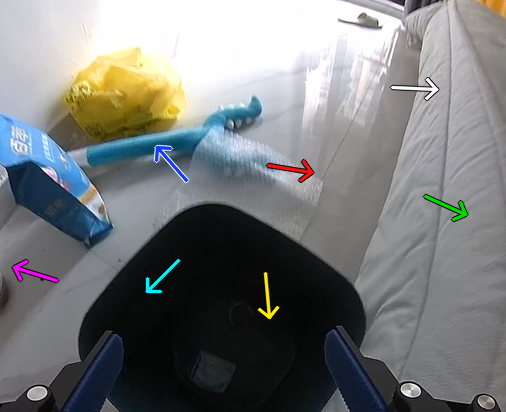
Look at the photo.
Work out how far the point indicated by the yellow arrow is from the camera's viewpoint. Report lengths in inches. I'd estimate 18.9 inches.
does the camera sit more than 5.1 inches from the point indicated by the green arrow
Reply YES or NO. YES.
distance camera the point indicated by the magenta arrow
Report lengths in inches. Estimated at 22.0 inches.
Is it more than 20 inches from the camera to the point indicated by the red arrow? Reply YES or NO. YES.
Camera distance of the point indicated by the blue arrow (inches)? About 27.2 inches.
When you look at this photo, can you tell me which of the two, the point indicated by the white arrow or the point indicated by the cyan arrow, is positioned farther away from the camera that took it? Farther: the point indicated by the white arrow
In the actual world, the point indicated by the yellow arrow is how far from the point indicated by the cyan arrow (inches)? My estimate is 9.9 inches.
